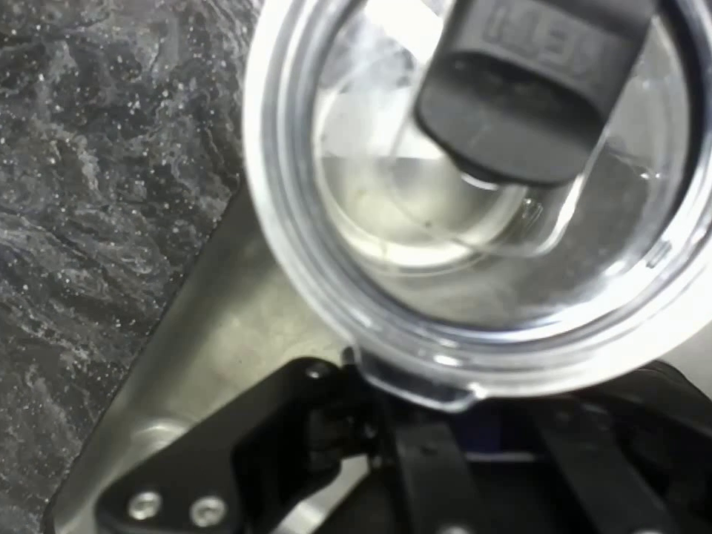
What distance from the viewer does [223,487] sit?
0.085m

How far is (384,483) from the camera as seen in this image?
0.090 meters

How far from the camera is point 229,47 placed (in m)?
0.216

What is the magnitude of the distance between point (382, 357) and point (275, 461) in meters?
0.029

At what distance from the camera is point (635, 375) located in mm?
123

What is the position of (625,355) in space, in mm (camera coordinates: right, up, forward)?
(46, -15, 95)

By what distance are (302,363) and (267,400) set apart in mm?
16

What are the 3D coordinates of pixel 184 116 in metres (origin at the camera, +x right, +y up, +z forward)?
(-0.072, 0.063, 0.224)

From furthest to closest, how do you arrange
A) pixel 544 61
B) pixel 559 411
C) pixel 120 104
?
pixel 120 104, pixel 559 411, pixel 544 61

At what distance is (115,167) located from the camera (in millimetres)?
232

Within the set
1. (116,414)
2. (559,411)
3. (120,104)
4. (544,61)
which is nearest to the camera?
(544,61)

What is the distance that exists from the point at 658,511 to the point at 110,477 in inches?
14.71

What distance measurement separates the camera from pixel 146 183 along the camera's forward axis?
0.764ft

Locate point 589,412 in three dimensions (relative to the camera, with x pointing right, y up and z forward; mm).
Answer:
(43, -27, 102)

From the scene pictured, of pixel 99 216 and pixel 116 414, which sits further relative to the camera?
pixel 116 414

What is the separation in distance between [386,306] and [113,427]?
0.339m

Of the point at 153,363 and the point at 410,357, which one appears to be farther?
the point at 153,363

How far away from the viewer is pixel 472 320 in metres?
0.101

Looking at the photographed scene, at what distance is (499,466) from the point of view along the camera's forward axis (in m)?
0.096

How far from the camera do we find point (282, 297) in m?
0.395

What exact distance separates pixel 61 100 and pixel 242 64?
0.266 ft
